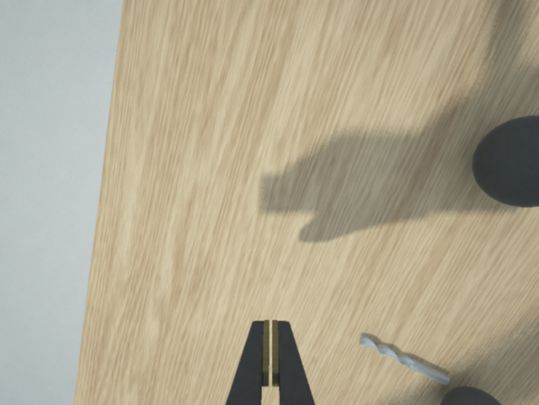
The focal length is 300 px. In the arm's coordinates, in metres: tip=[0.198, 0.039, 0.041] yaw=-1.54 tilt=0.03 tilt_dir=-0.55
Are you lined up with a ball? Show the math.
Ball: pixel (509, 162)
Where the gripper would land: (269, 260)
Error right in the picture ≈ 0.103 m
Error up in the picture ≈ 0.067 m
Picture right, in the arm's axes = (cos(yaw), sin(yaw)) = (cos(-1.54), sin(-1.54)) = (0.031, -1.000)
Picture up, in the arm's axes = (-sin(yaw), cos(yaw)) = (1.000, 0.031)
Move = error right · picture right + error up · picture up = 0.103 · (0.031, -1.000) + 0.067 · (1.000, 0.031) = (0.070, -0.101) m
New position = tip + move = (0.198, 0.039) + (0.070, -0.101) = (0.268, -0.062) m
Length of the move = √(0.070² + (-0.101)²) = 0.123 m
Lined up (within 0.02 m)? 0.123 ≥ 0.02, so no
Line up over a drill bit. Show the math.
Drill bit: pixel (406, 360)
Where the gripper would land: (269, 260)
Error right in the picture ≈ 0.093 m
Error up in the picture ≈ -0.076 m
Picture right, in the arm's axes = (cos(yaw), sin(yaw)) = (cos(-1.54), sin(-1.54)) = (0.031, -1.000)
Picture up, in the arm's axes = (-sin(yaw), cos(yaw)) = (1.000, 0.031)
Move = error right · picture right + error up · picture up = 0.093 · (0.031, -1.000) + (-0.076) · (1.000, 0.031) = (-0.073, -0.095) m
New position = tip + move = (0.198, 0.039) + (-0.073, -0.095) = (0.125, -0.056) m
Length of the move = √((-0.073)² + (-0.095)²) = 0.120 m
Lined up before the move (within 0.02 m)? 0.120 ≥ 0.02, so no
